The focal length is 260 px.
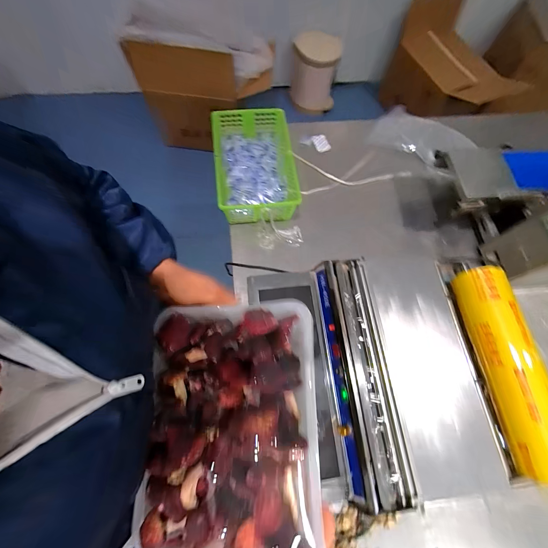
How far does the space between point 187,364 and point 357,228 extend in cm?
60.6

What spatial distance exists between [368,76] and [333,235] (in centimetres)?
166.5

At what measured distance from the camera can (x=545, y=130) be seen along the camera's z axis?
89.2 centimetres

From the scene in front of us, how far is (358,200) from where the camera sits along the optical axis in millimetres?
783

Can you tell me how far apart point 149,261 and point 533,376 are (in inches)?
28.05

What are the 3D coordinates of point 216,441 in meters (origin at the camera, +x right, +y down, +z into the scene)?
(-0.059, 0.171, 0.267)

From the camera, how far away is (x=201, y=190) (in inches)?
71.82

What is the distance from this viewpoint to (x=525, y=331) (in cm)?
52.9

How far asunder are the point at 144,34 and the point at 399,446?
168.1 centimetres

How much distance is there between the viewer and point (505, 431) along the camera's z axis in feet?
1.682

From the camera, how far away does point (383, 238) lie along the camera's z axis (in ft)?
2.496

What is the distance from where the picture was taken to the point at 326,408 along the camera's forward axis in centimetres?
53.6

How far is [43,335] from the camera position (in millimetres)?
181

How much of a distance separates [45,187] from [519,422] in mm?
796

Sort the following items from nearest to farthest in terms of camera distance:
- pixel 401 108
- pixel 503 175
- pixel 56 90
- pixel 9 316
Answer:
pixel 9 316 → pixel 503 175 → pixel 401 108 → pixel 56 90

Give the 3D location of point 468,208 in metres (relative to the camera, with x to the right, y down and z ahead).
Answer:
(0.500, -0.167, 0.669)

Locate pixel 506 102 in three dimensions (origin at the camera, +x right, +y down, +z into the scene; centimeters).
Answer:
(120.6, -88.7, 135.3)

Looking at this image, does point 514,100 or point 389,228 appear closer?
point 389,228

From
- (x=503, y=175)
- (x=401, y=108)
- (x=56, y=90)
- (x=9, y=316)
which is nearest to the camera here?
(x=9, y=316)

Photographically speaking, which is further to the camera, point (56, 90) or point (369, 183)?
point (56, 90)

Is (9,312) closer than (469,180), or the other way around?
(9,312)

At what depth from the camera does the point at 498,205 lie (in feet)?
2.197

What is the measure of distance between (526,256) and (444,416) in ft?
1.362
